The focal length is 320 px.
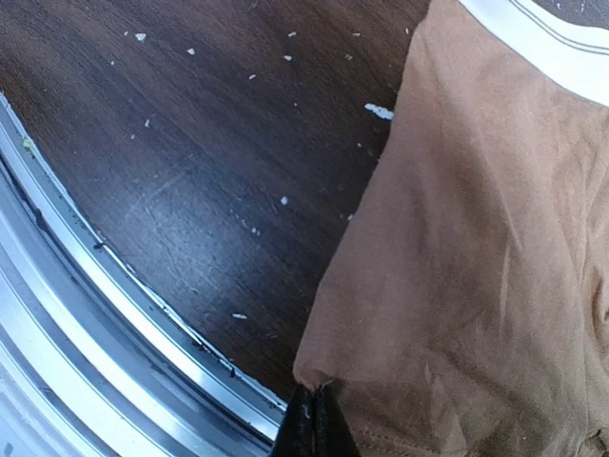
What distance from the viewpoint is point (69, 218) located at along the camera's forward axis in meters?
0.096

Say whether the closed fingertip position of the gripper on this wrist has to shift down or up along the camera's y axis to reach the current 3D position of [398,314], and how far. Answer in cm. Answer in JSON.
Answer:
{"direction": "up", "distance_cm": 2.8}

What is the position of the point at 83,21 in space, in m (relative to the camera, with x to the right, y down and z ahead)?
(-0.094, -0.086, 0.093)

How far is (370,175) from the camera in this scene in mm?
98

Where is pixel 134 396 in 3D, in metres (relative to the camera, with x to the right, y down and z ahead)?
(-0.064, 0.062, 0.095)

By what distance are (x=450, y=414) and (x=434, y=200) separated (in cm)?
7.2

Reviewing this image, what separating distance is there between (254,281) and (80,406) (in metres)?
0.094

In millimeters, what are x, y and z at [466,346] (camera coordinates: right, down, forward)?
(50, 38, 90)

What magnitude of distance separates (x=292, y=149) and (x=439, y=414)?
100mm

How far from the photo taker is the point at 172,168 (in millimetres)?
95

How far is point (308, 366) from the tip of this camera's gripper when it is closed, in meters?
0.012

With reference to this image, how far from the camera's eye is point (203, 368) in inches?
3.86

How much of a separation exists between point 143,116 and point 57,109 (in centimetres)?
4.2

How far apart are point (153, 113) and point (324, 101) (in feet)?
0.187

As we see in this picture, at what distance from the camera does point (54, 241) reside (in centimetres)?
9.5

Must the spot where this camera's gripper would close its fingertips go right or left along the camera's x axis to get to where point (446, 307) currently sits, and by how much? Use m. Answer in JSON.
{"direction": "right", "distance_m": 0.041}

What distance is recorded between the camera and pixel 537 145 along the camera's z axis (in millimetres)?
90

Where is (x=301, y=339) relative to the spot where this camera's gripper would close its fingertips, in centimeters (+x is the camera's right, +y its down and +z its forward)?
(-0.4, -1.9, 0.5)

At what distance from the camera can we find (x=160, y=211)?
95 mm

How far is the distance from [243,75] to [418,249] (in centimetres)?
7.8

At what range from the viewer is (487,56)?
9.3 cm

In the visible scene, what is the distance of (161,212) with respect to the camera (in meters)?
0.095
